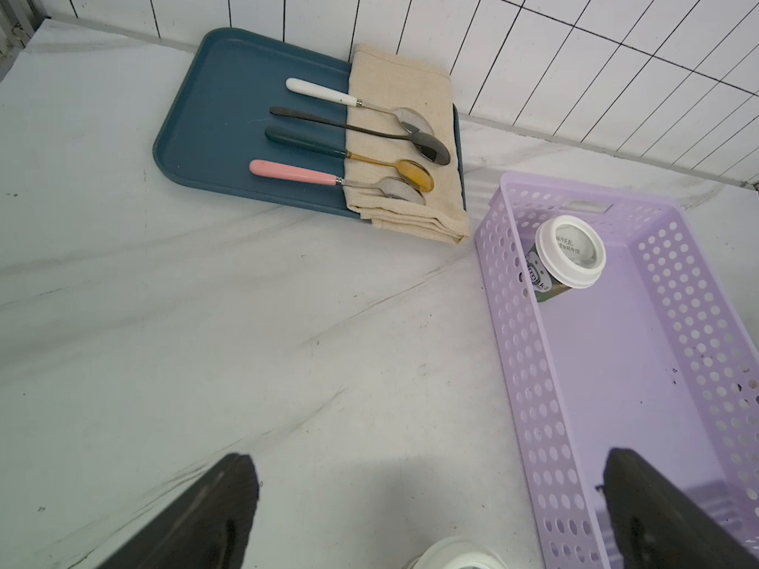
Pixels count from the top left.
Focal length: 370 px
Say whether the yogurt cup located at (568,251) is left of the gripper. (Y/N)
N.
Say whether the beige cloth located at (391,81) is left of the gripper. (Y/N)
Y.
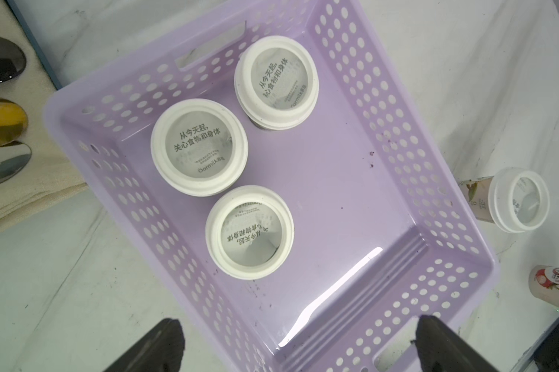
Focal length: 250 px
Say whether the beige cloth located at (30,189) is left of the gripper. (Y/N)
Y.
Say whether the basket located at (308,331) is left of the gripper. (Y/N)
N.
